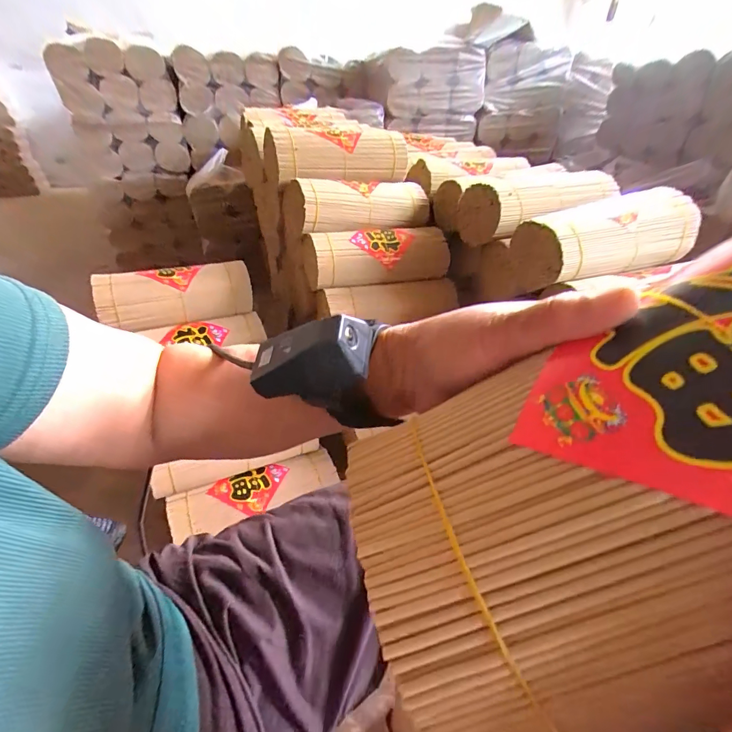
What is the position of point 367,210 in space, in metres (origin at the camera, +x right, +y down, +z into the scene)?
(0.003, -0.353, 0.900)

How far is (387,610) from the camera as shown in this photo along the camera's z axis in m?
0.142

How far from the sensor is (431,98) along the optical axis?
1.560 meters

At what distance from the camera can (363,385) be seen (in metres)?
0.206

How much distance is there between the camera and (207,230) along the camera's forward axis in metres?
1.746

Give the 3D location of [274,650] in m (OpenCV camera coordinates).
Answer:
(-0.065, 0.204, 0.283)

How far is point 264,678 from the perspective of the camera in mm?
277

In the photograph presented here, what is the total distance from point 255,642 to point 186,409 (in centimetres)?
17.3

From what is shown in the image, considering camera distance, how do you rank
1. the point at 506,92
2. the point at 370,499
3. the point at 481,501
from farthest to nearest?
the point at 506,92, the point at 370,499, the point at 481,501

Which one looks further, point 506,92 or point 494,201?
point 506,92

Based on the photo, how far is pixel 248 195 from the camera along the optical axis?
62.20 inches

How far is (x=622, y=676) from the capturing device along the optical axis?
118 millimetres

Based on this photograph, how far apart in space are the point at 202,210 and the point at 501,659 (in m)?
1.870

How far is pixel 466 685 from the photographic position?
12.8 cm

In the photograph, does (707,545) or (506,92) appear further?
(506,92)

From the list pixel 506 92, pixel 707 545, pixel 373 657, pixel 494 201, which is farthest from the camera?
pixel 506 92

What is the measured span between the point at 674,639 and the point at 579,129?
8.469 feet

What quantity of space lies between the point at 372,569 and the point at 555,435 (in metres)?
0.086

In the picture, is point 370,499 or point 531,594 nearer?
point 531,594

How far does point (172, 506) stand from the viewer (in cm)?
73.8

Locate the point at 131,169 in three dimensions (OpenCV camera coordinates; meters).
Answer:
(-0.991, -0.833, 1.673)

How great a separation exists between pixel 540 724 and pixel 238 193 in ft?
5.745
